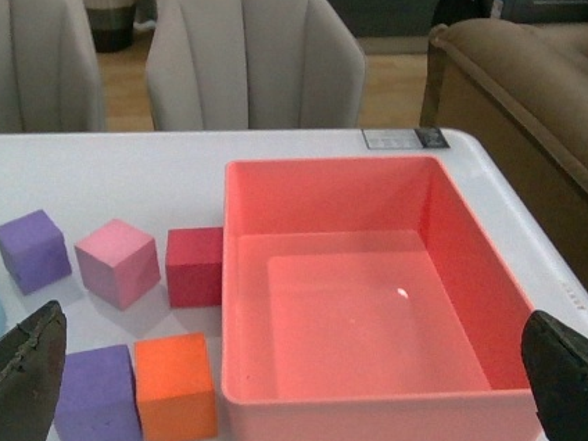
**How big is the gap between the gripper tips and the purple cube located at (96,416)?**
37.0 centimetres.

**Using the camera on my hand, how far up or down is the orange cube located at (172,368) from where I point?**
Down by 26.8 centimetres.

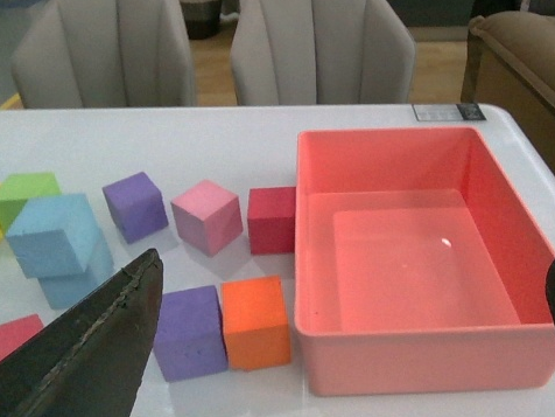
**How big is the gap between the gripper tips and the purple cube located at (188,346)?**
37.0 centimetres.

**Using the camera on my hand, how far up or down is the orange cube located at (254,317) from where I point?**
Down by 26.9 centimetres.

